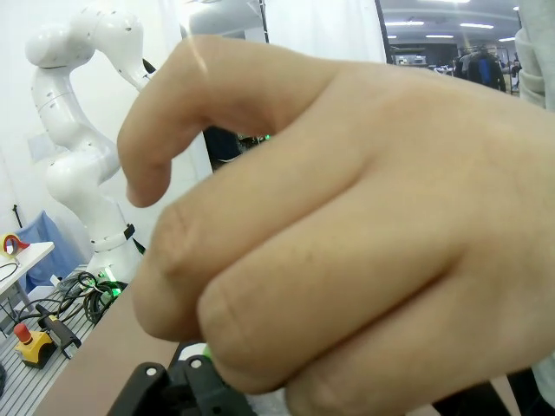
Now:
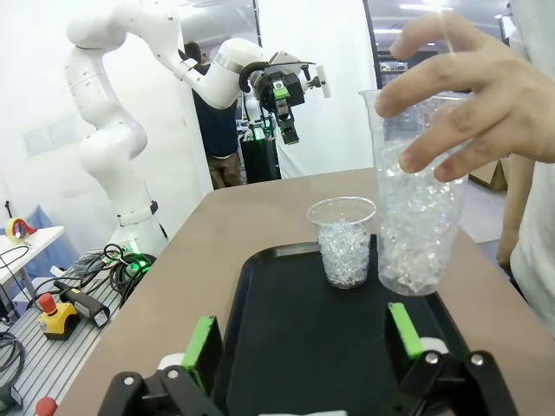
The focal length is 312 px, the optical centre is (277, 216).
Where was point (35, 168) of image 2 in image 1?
[39, 173]
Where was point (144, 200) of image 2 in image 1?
[117, 225]
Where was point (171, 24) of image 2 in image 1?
[130, 35]
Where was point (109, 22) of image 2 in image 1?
[66, 38]
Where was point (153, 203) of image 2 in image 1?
[129, 226]
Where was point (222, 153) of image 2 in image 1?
[227, 156]
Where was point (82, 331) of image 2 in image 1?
[56, 361]
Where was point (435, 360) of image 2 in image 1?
on the gripper
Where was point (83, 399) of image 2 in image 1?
out of view
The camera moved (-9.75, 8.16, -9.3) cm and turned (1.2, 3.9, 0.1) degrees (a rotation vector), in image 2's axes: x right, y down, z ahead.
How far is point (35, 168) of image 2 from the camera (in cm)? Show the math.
In image 1: (39, 173)
Lens distortion: too large to triangulate
Depth by eye ≈ 189.2 cm
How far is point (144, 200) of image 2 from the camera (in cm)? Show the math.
In image 1: (117, 225)
Lens distortion: too large to triangulate
Depth by eye ≈ 78.4 cm
